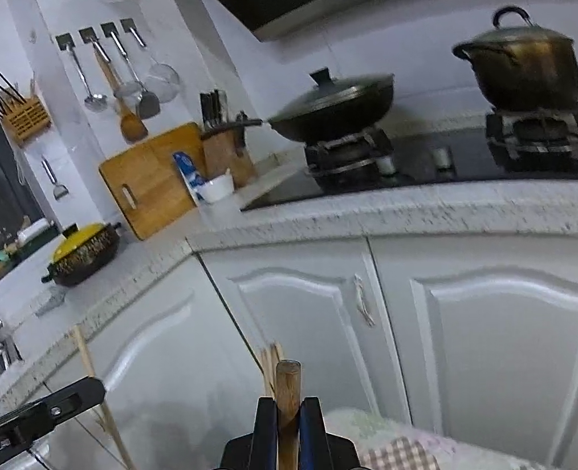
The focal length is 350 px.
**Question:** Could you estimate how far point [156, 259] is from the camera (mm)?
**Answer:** 730mm

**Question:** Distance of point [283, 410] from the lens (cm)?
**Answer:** 10.4cm

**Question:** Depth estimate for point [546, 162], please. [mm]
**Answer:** 439mm

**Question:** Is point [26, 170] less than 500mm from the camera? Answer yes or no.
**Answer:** no

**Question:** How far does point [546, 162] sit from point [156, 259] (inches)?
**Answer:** 30.2in

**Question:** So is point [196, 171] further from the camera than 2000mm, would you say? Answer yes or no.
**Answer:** no

